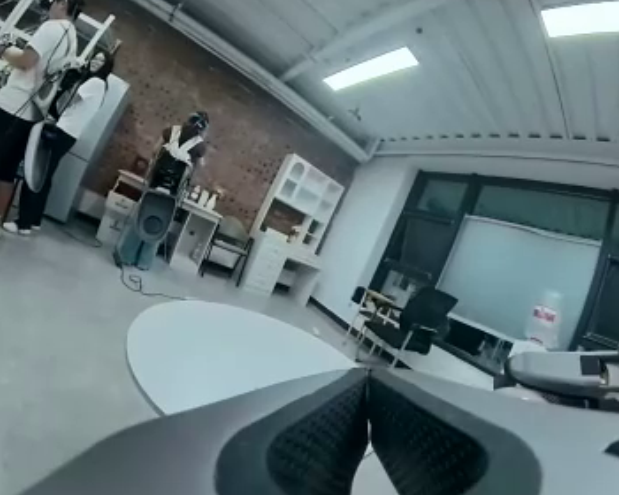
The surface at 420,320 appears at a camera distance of 2.36 m.
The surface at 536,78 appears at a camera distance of 1.50 m.
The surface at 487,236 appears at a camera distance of 2.73 m.
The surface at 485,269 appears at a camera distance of 2.64 m.
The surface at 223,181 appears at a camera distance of 3.61 m.
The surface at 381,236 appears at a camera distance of 3.72 m.
